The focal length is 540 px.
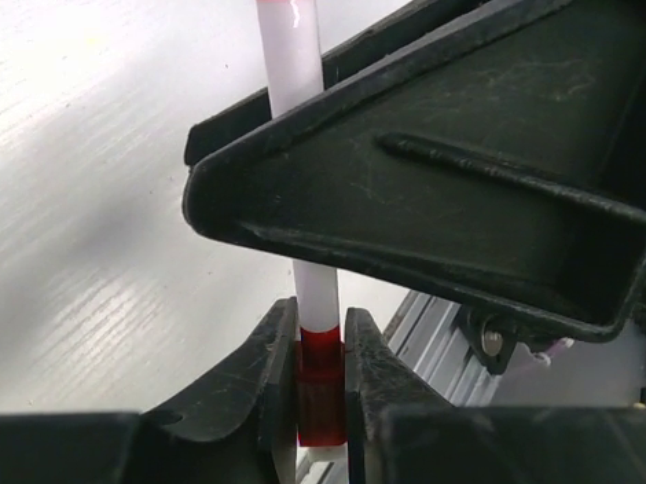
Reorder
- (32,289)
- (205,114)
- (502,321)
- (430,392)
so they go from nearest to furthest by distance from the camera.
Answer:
(430,392) < (32,289) < (205,114) < (502,321)

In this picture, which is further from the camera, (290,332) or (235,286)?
(235,286)

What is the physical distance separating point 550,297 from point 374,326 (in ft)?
0.13

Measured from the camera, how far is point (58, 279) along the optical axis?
212mm

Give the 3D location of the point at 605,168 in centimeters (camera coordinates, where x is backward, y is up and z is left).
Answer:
(-10.0, 1.4, -5.4)

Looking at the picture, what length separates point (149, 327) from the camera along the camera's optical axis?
0.24 metres

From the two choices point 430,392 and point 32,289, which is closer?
point 430,392

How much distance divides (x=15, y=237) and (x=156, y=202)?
0.06 m

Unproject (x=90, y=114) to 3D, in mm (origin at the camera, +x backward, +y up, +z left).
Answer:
(-226, 52, 96)

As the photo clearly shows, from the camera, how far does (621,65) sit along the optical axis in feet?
0.31

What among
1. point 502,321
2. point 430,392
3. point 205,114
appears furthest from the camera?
point 502,321

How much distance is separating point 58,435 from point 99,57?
23.0 cm

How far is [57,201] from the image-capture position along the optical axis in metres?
0.21

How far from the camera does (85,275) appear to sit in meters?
0.22

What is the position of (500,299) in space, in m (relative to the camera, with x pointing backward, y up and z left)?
(-0.098, -0.011, -0.033)

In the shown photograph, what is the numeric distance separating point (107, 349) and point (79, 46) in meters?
0.12

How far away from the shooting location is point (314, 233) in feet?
0.32

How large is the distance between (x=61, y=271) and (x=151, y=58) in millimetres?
103

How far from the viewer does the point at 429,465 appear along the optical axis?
0.03 meters

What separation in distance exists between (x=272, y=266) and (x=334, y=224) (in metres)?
0.19

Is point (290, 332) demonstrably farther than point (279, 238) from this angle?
Yes

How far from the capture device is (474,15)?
88 mm

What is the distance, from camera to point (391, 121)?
3.60 inches
